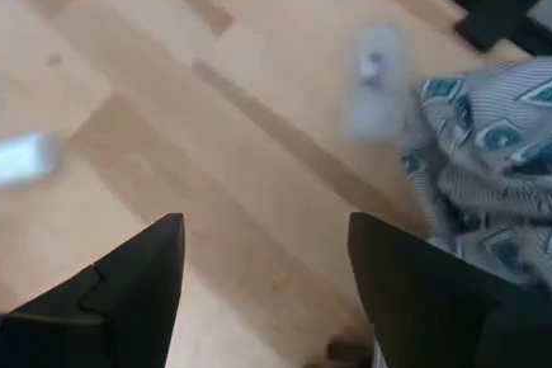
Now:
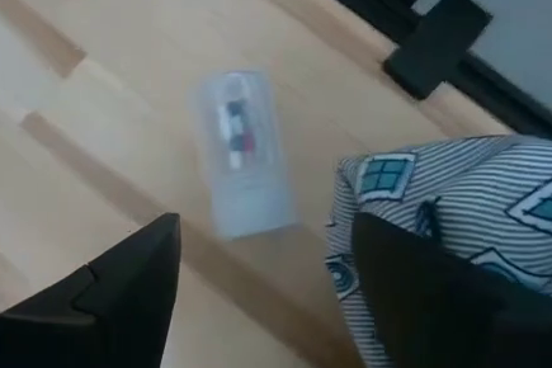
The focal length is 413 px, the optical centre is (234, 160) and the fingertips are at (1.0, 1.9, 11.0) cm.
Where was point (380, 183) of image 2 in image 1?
[437, 91]
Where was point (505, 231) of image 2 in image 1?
[514, 109]
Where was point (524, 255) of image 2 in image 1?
[524, 121]
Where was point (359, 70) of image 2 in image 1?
[435, 30]
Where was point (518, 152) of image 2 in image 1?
[532, 66]
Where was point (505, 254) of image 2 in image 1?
[512, 120]
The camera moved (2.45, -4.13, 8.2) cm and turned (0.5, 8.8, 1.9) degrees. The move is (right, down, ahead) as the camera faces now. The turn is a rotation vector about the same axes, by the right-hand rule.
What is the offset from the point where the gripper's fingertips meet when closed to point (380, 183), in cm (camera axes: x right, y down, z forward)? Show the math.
Match in image 1: (437, 91)
Lens distortion: small
With the camera's turn undone = (437, 91) rotated by (-0.5, -8.8, -1.9) degrees = (361, 93)
Parallax in y = 93 - 183 = -90 px
Pixels from centre = 93 - 160 = -67 px
Depth = (focal length * move down - pixels from centre * move ahead) / parallax = (413 * (-4.13) - (-67) * 8.2) / (-90) = (-1705.69 - (-549.4)) / (-90) = -1156.29 / (-90) = 12.8 cm
Right of the camera = (x - centre x) * depth / focal length = (380 - 234) * 12.8 / 413 = 4.5 cm
Down from the camera = (y - centre y) * depth / focal length = (183 - 160) * 12.8 / 413 = 0.7 cm
From the fingertips = (right, down, depth) - fingertips = (4.5, 0.7, 12.8) - (1.0, 1.9, 11.0) = (3.5, -1.2, 1.8) cm
Between the fingers? no
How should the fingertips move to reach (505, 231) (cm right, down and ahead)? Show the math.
Match in image 1: (514, 109)
Lens distortion: small
With the camera's turn undone = (514, 109) rotated by (-0.5, -8.8, -1.9) degrees = (428, 109)
Parallax in y = 109 - 231 = -122 px
Pixels from centre = 109 - 160 = -51 px
Depth = (focal length * move down - pixels from centre * move ahead) / parallax = (413 * (-4.13) - (-51) * 8.2) / (-122) = (-1705.69 - (-418.2)) / (-122) = -1287.49 / (-122) = 10.6 cm
Right of the camera = (x - centre x) * depth / focal length = (505 - 234) * 10.6 / 413 = 7.0 cm
Down from the camera = (y - centre y) * depth / focal length = (231 - 160) * 10.6 / 413 = 1.8 cm
From the fingertips = (right, down, depth) - fingertips = (7.0, 1.8, 10.6) - (1.0, 1.9, 11.0) = (6.0, -0.1, -0.4) cm
Between the fingers? no
